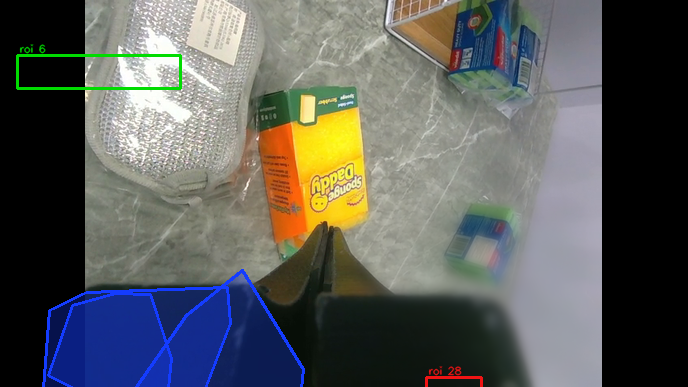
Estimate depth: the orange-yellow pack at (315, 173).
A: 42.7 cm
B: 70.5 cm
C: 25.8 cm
C
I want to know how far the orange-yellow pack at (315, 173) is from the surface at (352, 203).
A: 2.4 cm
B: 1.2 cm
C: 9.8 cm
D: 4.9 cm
D
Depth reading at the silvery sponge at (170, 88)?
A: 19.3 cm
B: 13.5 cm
A
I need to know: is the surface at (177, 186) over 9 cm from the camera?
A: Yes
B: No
A
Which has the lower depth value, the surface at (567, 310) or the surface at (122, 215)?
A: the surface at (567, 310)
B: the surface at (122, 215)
B
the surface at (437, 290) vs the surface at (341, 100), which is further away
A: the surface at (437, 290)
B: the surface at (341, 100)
A
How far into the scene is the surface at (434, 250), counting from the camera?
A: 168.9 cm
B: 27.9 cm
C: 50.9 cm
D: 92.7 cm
C
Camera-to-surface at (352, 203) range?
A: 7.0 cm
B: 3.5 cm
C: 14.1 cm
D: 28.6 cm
D
